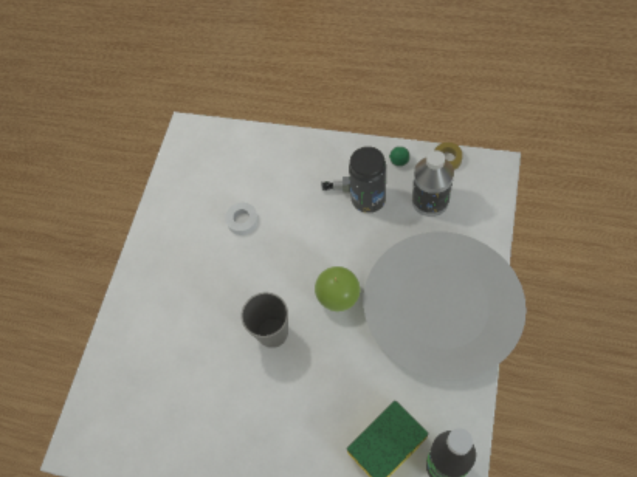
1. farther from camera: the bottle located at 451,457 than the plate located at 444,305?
no
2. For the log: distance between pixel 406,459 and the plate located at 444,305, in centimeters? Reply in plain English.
The distance is about 26.7 centimetres.
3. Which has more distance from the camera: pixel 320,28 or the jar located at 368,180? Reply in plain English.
I'd go with pixel 320,28.
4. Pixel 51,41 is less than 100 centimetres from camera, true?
no
